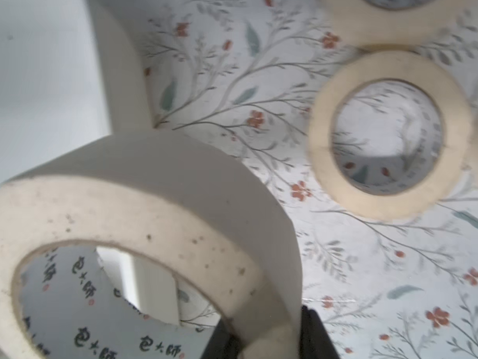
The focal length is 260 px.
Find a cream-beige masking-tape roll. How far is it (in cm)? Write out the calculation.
Pixel: (402, 66)
Endpoints: (311, 115), (464, 154)
Apparent size = √((464 − 311)² + (154 − 115)²) = 158 px
Real size ≈ 11.3 cm
Depth = focal length × real size / apparent size = 260 × 11.3 / 158 = 18.6 cm
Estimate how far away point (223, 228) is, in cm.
6.8
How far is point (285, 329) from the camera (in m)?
0.076
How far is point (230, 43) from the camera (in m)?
0.245
